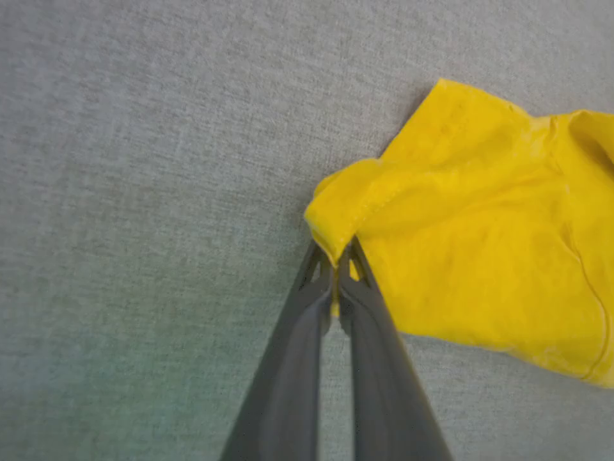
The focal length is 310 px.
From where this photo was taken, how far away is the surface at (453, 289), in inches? Estimated at 5.1in.
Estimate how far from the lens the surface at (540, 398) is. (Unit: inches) Its depth is about 6.1in.
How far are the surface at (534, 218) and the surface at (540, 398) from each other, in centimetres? Straight line: 9.5cm.
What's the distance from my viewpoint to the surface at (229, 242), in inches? Its depth is about 4.2in.
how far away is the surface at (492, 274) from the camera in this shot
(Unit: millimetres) Maybe 135mm.
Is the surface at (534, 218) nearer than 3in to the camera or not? No.
